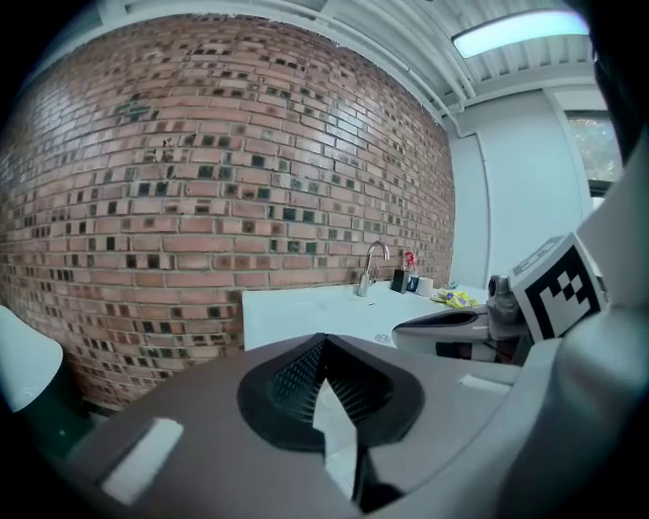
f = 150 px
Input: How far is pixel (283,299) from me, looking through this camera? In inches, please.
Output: Approx. 21.1 inches.
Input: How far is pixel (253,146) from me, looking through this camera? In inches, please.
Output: Approx. 17.7 inches.
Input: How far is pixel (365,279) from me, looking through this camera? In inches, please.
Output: Approx. 26.4 inches.
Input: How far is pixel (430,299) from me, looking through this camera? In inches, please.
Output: Approx. 27.1 inches.
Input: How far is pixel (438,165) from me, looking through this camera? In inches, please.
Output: Approx. 43.2 inches.
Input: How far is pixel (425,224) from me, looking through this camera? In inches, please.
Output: Approx. 39.7 inches.
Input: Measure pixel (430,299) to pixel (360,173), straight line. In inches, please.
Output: Approx. 28.8 inches.
